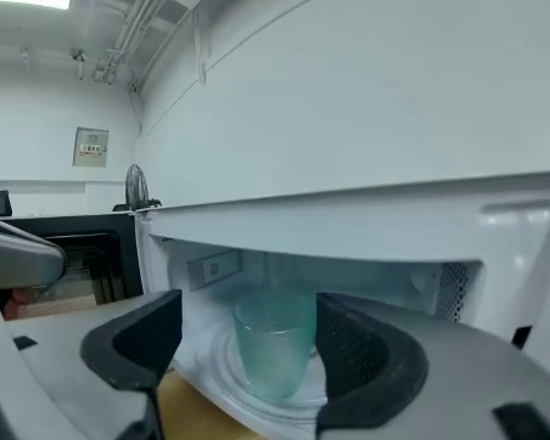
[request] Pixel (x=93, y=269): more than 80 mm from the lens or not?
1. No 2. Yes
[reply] 2. Yes
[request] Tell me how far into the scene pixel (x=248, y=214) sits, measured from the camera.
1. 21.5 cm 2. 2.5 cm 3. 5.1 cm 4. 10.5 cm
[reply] 4. 10.5 cm
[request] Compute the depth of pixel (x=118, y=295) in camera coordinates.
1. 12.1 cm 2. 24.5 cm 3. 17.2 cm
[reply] 3. 17.2 cm
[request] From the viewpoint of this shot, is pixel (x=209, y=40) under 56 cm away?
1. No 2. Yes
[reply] 1. No
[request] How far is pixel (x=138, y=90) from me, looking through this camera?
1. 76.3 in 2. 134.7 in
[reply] 1. 76.3 in
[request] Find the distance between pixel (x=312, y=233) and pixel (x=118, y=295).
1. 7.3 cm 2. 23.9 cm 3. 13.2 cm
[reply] 2. 23.9 cm
